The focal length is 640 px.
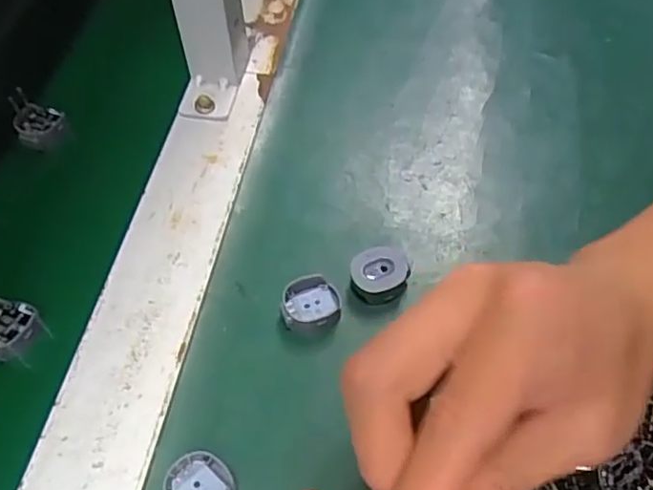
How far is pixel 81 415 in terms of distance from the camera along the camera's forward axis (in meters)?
0.286

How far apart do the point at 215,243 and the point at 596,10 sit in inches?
12.76

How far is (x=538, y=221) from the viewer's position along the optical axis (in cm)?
34.2

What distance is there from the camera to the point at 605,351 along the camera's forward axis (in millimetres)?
181

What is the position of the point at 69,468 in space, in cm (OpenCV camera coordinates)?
(-10.7, 9.4, 27.4)

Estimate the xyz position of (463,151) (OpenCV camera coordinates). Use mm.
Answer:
(81, -55, 373)

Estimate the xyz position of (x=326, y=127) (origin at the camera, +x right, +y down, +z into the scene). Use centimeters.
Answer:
(0.1, -7.0, 38.7)

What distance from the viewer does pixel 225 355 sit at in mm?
303

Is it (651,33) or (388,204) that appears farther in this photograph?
(651,33)

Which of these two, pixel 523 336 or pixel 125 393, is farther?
pixel 125 393

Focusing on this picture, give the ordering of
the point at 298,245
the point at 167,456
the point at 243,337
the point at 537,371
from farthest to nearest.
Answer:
the point at 298,245 → the point at 243,337 → the point at 167,456 → the point at 537,371

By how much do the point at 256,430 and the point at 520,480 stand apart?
0.445 feet

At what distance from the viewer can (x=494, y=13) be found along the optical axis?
44.9 cm

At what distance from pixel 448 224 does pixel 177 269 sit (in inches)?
5.67

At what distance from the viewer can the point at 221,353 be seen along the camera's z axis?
0.304 m

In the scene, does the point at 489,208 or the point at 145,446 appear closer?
the point at 145,446

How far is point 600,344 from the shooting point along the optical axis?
0.588 feet

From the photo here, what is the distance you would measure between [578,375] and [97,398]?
0.210 meters

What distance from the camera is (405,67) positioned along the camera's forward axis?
422mm

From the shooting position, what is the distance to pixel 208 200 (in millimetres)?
357

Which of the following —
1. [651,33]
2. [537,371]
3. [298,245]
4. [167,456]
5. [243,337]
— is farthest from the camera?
[651,33]

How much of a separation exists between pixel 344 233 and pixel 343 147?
6.1 cm

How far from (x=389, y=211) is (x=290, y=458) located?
5.67 inches
